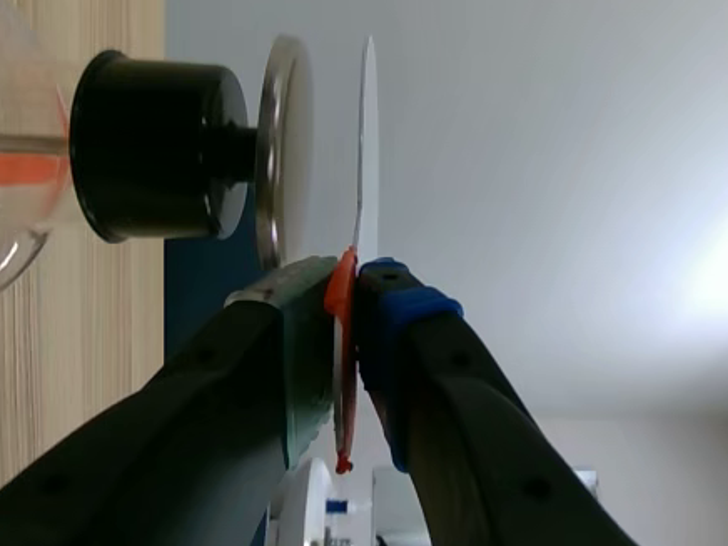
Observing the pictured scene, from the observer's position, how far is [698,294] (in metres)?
1.754

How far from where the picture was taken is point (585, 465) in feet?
8.360

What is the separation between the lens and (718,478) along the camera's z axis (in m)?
2.484

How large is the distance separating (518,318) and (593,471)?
98.9 cm

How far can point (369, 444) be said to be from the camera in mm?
2657

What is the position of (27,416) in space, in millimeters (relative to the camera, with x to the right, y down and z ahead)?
(-163, 70, 328)

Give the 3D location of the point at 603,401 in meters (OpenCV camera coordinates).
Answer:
(0.929, 0.499, 2.470)

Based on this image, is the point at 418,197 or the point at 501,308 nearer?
the point at 418,197

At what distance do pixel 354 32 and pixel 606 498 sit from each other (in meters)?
2.144

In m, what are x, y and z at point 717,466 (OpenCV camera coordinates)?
(1.413, 0.777, 2.505)

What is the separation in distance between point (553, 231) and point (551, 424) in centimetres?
135.6

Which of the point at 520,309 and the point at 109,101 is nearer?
the point at 109,101

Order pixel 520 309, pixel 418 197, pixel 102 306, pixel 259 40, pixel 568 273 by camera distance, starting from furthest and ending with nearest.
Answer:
pixel 520 309, pixel 568 273, pixel 418 197, pixel 259 40, pixel 102 306

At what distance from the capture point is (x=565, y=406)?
253.7 cm

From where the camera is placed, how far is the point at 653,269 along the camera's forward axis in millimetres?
1656

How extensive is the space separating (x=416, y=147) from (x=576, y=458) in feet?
5.813

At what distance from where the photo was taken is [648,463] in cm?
253.5

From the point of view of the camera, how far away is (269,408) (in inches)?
3.80

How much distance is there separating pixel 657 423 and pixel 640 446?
127 mm

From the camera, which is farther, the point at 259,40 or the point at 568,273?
the point at 568,273

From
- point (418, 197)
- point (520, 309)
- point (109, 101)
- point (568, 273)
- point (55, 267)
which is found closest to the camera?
point (109, 101)

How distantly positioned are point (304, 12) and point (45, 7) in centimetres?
73.7

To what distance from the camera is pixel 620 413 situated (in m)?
2.566
